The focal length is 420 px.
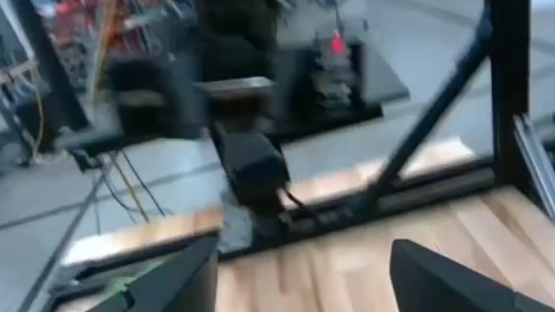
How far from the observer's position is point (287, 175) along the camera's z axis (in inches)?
23.19

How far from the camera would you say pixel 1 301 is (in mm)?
2200

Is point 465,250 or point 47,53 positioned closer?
point 465,250

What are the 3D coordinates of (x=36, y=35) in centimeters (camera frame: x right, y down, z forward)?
(-50.7, -25.2, 87.6)

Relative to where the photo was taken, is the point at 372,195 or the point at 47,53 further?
the point at 47,53

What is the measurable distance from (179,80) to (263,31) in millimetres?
68

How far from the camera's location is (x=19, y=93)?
369.5 cm

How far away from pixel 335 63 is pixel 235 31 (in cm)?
7.6

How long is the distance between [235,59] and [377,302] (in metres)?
0.334

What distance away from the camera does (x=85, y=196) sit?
3.086 meters

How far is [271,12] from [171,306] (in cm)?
26.8

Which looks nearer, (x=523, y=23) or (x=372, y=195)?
(x=523, y=23)

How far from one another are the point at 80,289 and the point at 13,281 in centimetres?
216.7

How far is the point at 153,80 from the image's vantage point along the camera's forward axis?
0.921 ft

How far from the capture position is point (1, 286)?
7.641 ft

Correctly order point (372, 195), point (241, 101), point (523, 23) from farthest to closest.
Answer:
point (372, 195)
point (523, 23)
point (241, 101)

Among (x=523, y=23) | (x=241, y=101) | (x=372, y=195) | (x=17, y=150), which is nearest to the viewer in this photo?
(x=241, y=101)

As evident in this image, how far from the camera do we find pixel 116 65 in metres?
0.286

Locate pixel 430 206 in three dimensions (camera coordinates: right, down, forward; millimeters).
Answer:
(221, 74, 603)

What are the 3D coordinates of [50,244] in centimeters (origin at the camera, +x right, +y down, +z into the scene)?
(-146.6, 57.0, 261.5)

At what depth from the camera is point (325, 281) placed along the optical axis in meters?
0.530

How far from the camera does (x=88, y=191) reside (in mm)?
3142

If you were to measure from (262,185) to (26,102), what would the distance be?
12.825ft
